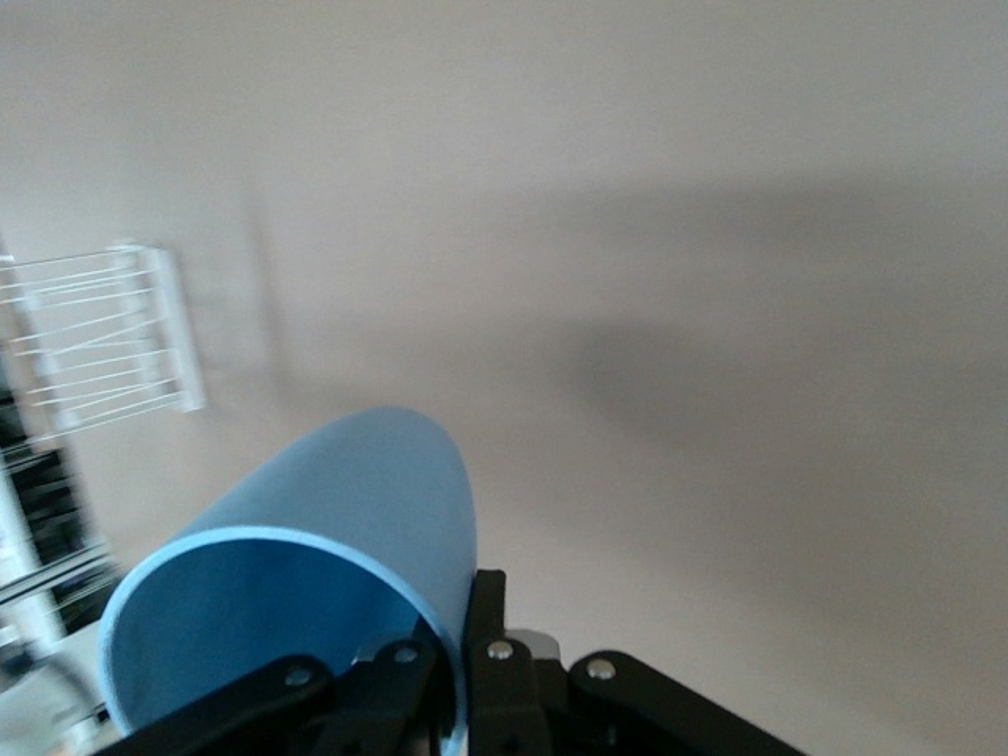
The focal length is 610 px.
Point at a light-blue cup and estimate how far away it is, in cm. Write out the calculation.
Location: (340, 544)
Edges: (143, 562), (470, 583)
Size in pixels = √((470 - 143)² + (583 - 562)²) = 328 px
Real size ≈ 6.7 cm
Distance = focal length · real size / size in pixels = 610 · 6.7 / 328 = 12.5 cm
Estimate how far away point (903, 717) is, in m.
0.38
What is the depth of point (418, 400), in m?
0.58
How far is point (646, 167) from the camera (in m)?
0.38
